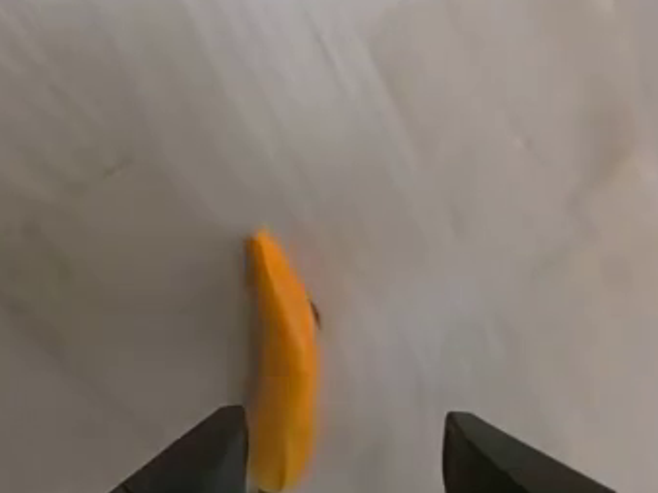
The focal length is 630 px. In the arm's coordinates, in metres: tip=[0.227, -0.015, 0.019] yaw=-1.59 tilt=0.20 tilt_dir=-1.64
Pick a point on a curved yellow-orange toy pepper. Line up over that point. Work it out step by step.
Curved yellow-orange toy pepper: at (282, 406)
Spot straight below the gripper: (322, 375)
Offset right in the picture: about -0.009 m
Offset up in the picture: about -0.006 m
Picture right, in the arm's axes = (cos(yaw), sin(yaw)) = (cos(-1.59), sin(-1.59)) = (-0.019, -1.000)
Picture up, in the arm's axes = (-sin(yaw), cos(yaw)) = (1.000, -0.019)
Move = offset right * picture right + offset up * picture up = -0.009 * (-0.019, -1.000) + (-0.006) * (1.000, -0.019) = (-0.006, 0.009) m
Goal = tip + move = (0.227, -0.015) + (-0.006, 0.009) = (0.221, -0.006) m
Length of the move = sqrt((-0.006)^2 + 0.009^2) = 0.011 m
Lined up before moving (within 0.02 m)? 0.011 < 0.02, so yes
